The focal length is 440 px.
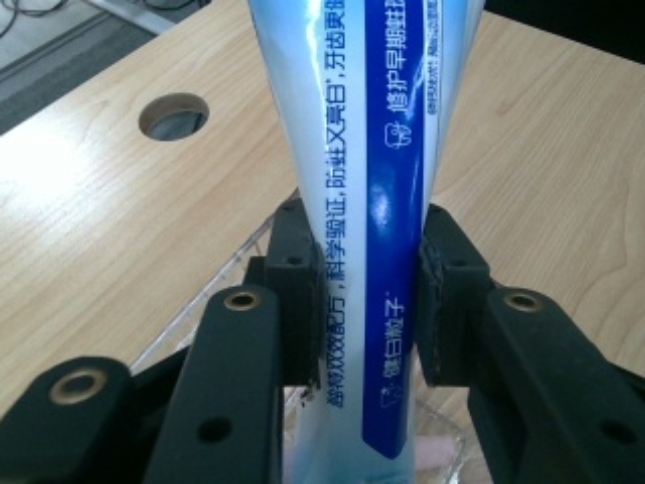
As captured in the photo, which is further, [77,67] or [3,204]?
[77,67]

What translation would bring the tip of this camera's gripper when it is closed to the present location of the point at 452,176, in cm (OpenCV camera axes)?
(6.9, -4.7, 15.9)

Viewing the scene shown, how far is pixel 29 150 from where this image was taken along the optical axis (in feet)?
0.952

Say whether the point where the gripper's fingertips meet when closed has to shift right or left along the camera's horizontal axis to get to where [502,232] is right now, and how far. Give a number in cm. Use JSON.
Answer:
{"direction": "right", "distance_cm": 9.1}

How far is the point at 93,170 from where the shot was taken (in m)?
0.280

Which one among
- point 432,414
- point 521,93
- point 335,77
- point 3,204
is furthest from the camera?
point 521,93

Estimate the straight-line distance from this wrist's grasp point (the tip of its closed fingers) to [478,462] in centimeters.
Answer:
12.7

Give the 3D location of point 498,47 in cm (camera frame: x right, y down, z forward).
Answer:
(13.9, -15.3, 33.9)

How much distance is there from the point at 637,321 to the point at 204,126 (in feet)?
0.923

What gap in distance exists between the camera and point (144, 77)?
0.329m

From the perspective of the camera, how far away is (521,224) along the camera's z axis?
251 millimetres

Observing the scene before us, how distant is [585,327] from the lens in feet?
0.711

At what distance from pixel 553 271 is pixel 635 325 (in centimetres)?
4.6

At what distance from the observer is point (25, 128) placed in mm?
302

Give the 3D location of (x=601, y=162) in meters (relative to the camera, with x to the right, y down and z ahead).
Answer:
(0.179, -0.051, 0.275)

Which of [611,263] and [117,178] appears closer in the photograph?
[611,263]

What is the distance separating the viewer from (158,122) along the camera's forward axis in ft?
1.034

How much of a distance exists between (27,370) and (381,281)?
0.206 meters

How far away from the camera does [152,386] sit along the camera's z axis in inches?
2.69

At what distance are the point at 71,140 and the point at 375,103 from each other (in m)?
0.281

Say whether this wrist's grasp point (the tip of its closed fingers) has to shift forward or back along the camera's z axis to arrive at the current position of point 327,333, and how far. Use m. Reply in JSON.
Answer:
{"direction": "back", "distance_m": 0.022}

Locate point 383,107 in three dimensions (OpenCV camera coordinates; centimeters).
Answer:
(1.2, -2.5, 8.2)

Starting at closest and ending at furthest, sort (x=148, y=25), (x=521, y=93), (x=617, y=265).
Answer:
(x=617, y=265)
(x=521, y=93)
(x=148, y=25)

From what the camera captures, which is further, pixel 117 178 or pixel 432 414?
pixel 117 178

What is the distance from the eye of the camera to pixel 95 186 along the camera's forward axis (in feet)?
0.894

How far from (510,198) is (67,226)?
264 mm

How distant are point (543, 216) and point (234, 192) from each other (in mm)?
184
